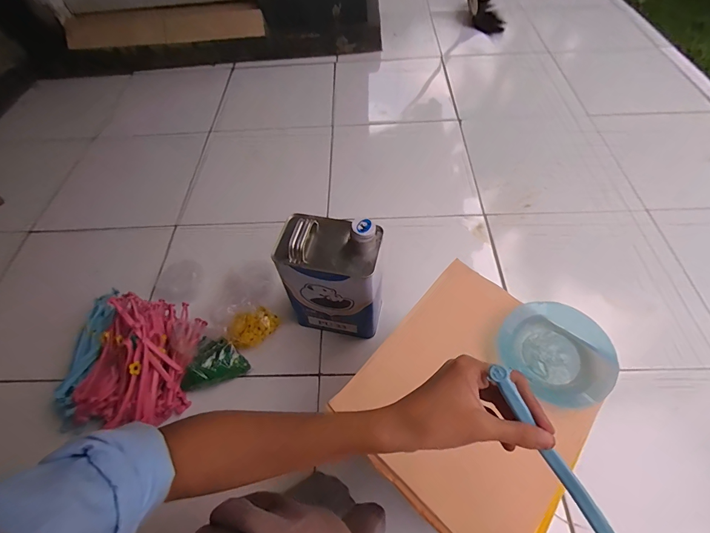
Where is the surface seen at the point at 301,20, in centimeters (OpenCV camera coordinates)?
(-18.4, -85.4, 123.4)

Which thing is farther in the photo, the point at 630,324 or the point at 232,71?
the point at 232,71

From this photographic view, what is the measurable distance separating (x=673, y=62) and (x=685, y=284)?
0.87 meters

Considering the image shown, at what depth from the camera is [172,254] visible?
0.89 m

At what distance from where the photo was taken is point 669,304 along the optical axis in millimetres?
760

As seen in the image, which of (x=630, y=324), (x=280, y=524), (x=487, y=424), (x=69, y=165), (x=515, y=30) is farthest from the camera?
(x=515, y=30)

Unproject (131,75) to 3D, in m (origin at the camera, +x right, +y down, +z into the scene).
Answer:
(-0.762, -0.652, 1.214)

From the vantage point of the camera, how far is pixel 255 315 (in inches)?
28.38

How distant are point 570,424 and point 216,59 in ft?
4.71

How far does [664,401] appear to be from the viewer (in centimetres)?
69.1

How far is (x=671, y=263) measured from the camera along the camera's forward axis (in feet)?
2.63

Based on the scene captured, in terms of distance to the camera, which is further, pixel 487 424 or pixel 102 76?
pixel 102 76

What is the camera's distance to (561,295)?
0.83m

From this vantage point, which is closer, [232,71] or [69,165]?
[69,165]

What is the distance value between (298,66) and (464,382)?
1.32m

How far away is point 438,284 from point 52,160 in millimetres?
1154

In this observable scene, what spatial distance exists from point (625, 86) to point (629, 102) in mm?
72

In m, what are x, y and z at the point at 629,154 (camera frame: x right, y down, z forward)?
(0.771, -0.315, 0.998)

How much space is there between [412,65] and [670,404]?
4.733 feet

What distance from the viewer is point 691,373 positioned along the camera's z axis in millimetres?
687

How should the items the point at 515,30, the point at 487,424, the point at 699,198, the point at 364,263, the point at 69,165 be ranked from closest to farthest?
the point at 487,424, the point at 364,263, the point at 699,198, the point at 69,165, the point at 515,30

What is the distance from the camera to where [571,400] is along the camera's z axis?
0.41 m

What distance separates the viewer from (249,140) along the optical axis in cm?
114.7
